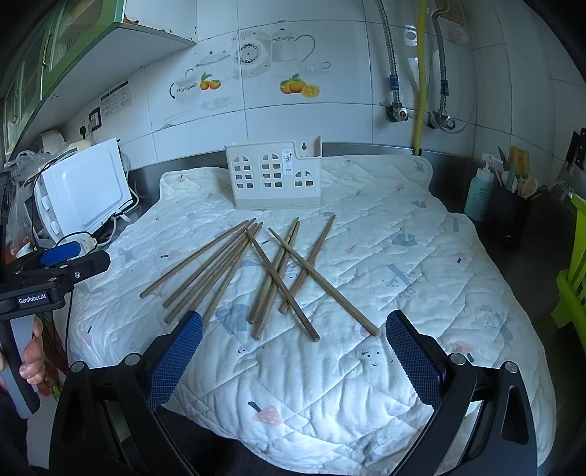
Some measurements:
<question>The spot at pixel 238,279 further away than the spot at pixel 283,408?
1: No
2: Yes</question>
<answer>2</answer>
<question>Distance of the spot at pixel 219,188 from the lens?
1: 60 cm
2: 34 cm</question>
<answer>1</answer>
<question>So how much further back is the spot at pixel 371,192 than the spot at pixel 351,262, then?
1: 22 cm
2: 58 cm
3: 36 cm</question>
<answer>1</answer>
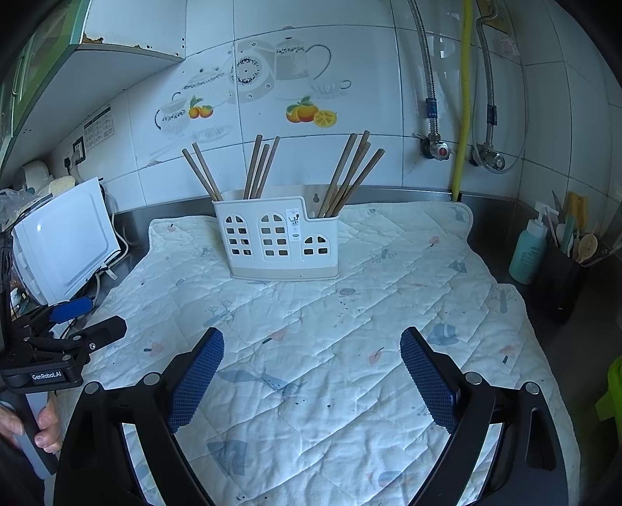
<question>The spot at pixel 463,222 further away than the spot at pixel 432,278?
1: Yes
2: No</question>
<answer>1</answer>
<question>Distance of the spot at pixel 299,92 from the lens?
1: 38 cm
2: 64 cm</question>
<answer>1</answer>
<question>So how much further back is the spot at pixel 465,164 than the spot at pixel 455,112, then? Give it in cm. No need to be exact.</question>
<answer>5 cm</answer>
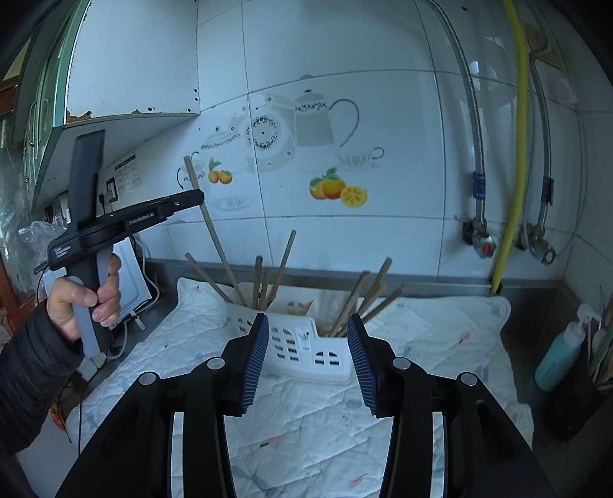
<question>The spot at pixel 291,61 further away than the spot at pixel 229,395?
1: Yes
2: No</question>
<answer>1</answer>
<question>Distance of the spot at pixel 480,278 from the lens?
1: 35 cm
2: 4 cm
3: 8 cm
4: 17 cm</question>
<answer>1</answer>
